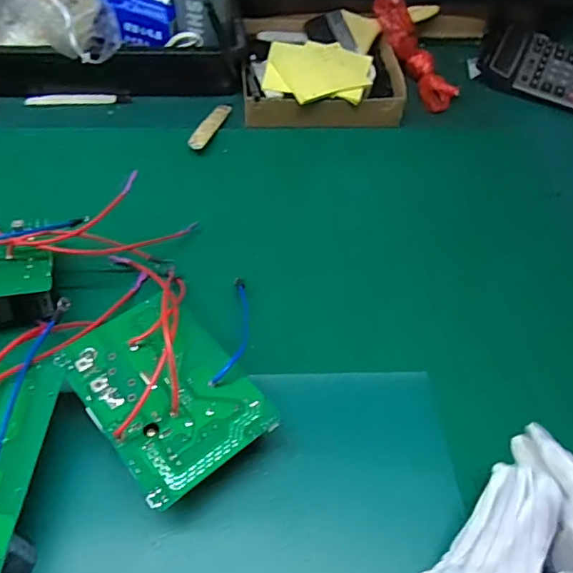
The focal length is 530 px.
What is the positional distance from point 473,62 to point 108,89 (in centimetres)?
56.8

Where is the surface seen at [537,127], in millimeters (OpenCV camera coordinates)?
(367, -233, 781)

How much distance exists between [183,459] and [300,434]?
0.10 metres

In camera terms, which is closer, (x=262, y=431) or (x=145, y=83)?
(x=262, y=431)

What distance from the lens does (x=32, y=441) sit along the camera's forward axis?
1.249 ft

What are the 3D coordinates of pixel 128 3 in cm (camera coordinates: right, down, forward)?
(-21.5, -38.4, 72.1)

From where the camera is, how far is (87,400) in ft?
1.32

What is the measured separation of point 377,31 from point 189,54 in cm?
30.0

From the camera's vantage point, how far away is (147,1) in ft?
2.40

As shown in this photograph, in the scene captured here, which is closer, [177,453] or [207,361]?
[177,453]

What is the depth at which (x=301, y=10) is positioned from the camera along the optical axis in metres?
0.82

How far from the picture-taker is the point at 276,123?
725 millimetres

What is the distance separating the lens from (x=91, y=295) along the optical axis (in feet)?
1.75

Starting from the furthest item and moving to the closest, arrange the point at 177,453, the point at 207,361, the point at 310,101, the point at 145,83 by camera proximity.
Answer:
the point at 145,83 > the point at 310,101 > the point at 207,361 > the point at 177,453

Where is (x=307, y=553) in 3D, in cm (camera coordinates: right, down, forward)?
(1.5, 19.7, 39.2)

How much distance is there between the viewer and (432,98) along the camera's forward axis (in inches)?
31.16

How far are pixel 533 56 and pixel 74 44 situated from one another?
2.224 feet

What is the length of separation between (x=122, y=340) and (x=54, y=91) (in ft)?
1.59

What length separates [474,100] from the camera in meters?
0.82

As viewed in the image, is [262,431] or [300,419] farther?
[300,419]

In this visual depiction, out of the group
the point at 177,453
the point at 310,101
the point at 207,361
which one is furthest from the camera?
the point at 310,101

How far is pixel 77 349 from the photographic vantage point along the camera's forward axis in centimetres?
43.2

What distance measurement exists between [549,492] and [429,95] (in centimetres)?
61.6
